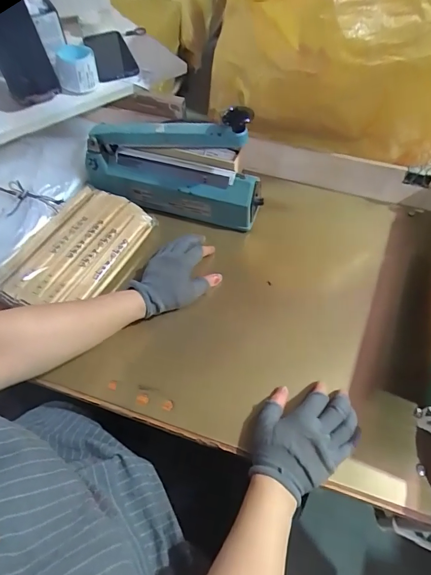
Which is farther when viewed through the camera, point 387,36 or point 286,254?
point 286,254

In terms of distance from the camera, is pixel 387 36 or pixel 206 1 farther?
pixel 206 1

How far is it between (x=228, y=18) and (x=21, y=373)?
23.78 inches

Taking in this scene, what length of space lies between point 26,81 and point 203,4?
3.894 ft

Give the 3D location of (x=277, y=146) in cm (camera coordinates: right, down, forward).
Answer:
(11.2, -25.3, 69.1)

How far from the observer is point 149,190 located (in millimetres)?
650

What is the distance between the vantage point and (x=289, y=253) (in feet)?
2.645

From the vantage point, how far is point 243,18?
0.549m

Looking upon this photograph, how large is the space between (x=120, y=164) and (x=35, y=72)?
0.200 m

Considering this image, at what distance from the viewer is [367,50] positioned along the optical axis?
0.502m

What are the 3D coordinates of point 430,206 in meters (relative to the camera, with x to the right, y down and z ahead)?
(0.381, -0.144, 0.683)

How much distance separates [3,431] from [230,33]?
0.641 m

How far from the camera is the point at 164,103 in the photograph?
69.6 cm

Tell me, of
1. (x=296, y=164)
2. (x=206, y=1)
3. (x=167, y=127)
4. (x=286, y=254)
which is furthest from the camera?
(x=206, y=1)

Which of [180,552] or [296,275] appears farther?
[296,275]

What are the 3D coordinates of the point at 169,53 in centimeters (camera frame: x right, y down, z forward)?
(-9.2, -46.3, 76.0)

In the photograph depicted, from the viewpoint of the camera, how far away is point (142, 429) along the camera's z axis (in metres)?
0.551

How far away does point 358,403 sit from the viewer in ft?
1.777

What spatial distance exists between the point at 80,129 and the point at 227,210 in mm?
369

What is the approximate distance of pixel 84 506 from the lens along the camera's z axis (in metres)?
0.298

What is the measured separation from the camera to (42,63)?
635mm

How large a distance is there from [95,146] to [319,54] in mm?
365

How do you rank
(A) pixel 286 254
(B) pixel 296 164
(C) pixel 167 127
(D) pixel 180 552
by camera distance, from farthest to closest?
1. (A) pixel 286 254
2. (B) pixel 296 164
3. (C) pixel 167 127
4. (D) pixel 180 552
